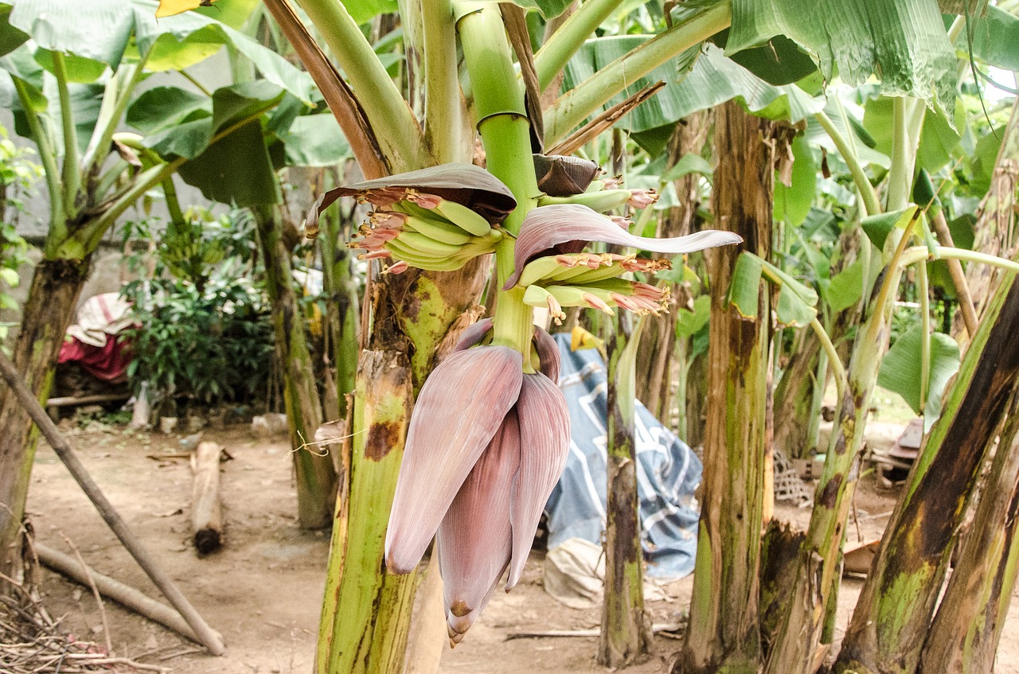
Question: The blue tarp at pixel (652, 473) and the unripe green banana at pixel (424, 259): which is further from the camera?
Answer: The blue tarp

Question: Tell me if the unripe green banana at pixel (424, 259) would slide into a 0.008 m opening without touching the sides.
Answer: No

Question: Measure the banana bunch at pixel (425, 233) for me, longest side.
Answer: 0.21 m

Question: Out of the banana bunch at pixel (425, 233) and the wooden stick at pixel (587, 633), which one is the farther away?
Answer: The wooden stick

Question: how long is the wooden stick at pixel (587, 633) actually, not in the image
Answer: 0.58 m

